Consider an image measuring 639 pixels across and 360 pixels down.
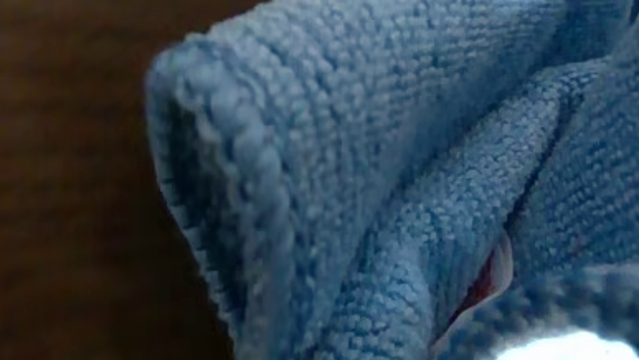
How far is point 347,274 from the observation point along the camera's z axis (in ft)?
0.256

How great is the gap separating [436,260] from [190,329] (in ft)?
0.128

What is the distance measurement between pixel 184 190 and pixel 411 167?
0.038 m

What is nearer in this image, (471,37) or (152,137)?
(152,137)

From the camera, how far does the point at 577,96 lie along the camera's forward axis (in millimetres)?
102

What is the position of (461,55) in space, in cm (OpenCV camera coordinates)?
(2.2, -1.9, 8.4)

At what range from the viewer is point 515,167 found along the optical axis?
0.095 meters

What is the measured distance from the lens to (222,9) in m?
0.065

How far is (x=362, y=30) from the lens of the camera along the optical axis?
0.229ft

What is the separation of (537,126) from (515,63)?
0.040ft

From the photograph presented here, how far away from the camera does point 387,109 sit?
0.242 ft

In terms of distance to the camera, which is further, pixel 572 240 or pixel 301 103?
pixel 572 240

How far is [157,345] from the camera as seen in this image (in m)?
0.072

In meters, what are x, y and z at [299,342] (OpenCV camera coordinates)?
(-0.003, 0.021, 0.070)

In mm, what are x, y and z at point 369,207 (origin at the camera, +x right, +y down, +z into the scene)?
(7, 4, 78)

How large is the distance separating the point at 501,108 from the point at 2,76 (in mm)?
80

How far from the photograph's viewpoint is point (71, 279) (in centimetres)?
6.1

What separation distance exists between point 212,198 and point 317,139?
1.4 cm

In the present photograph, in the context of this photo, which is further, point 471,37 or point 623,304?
point 471,37

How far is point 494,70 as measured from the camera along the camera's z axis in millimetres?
93

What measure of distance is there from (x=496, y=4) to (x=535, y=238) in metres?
0.040
